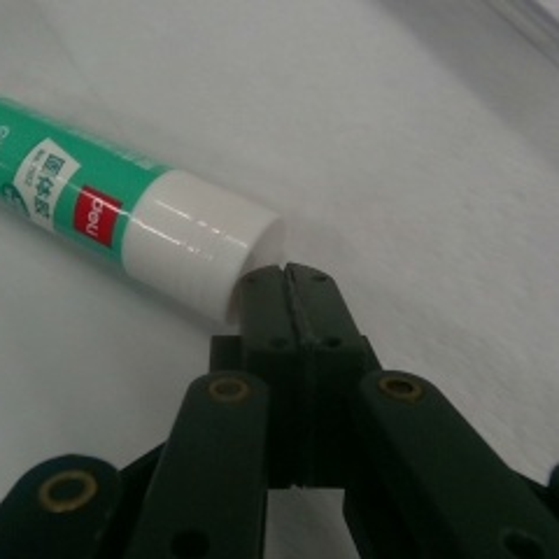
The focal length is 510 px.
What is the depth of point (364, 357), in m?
0.073
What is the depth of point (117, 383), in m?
0.121
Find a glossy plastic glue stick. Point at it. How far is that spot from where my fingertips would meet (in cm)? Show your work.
Where the fingertips would meet: pixel (276, 308), depth ≈ 11.2 cm
Glossy plastic glue stick: pixel (187, 236), depth ≈ 9.9 cm
Forward = object depth − fingertip depth = 9.9 − 11.2 = -1.3 cm
Right of the fingertips ≈ -1.8 cm
Down from the fingertips ≈ -1.5 cm
Total distance = √(forward² + right² + down²) = √((-1.3)² + (-1.8)² + (-1.5)²) = 2.7 cm
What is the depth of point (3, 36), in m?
0.151
